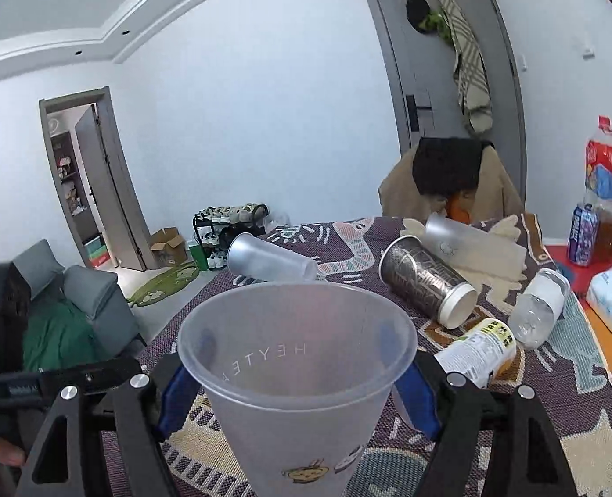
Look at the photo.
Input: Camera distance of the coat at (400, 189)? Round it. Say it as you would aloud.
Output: one hundred four centimetres
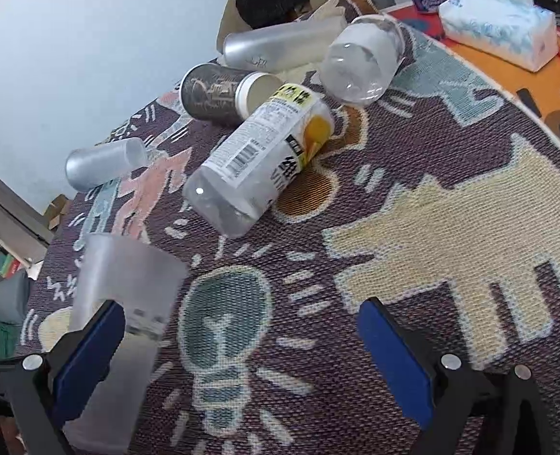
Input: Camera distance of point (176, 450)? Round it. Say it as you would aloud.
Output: fifteen centimetres
